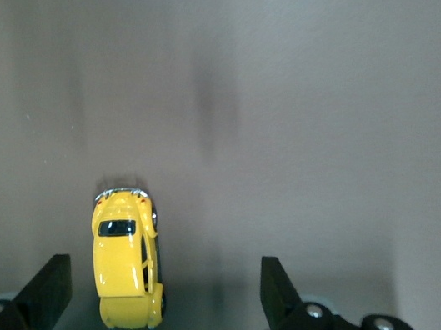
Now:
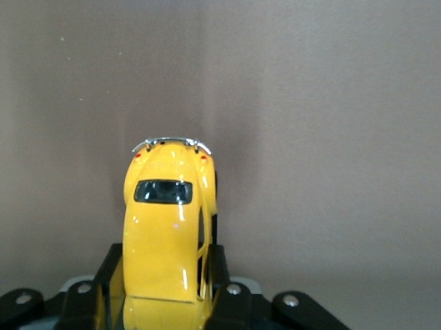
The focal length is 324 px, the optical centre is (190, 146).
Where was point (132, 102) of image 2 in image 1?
[84, 164]
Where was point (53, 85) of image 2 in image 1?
[24, 153]
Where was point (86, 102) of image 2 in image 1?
[49, 164]
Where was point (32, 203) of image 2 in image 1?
[13, 240]
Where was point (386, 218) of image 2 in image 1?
[269, 240]
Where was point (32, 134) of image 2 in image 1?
[10, 189]
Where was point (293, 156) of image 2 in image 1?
[201, 199]
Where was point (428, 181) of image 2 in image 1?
[295, 213]
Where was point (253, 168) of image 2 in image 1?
[174, 209]
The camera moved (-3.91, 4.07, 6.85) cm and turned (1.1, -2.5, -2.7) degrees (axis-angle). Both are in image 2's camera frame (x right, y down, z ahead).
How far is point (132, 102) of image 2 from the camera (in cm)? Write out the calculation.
Match in image 1: (84, 164)
Lens distortion: small
With the camera's turn undone = (84, 164) rotated by (-1.1, 2.5, 2.7) degrees = (98, 165)
Disparity in y = 165 - 102 = 63 px
Pixels from centre = 165 - 146 = 19 px
Depth = (focal length · move down - pixels from centre · move ahead) / disparity = (324 · 4.07 - 19 · 6.85) / 63 = (1318.68 - 130.15) / 63 = 1188.53 / 63 = 18.9 cm
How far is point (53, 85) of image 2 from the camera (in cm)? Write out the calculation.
Match in image 1: (24, 153)
Lens distortion: small
With the camera's turn undone = (24, 153) rotated by (-1.1, 2.5, 2.7) degrees = (41, 152)
Disparity in y = 152 - 85 = 67 px
Pixels from centre = 152 - 146 = 6 px
Depth = (focal length · move down - pixels from centre · move ahead) / disparity = (324 · 4.07 - 6 · 6.85) / 67 = (1318.68 - 41.1) / 67 = 1277.58 / 67 = 19.1 cm
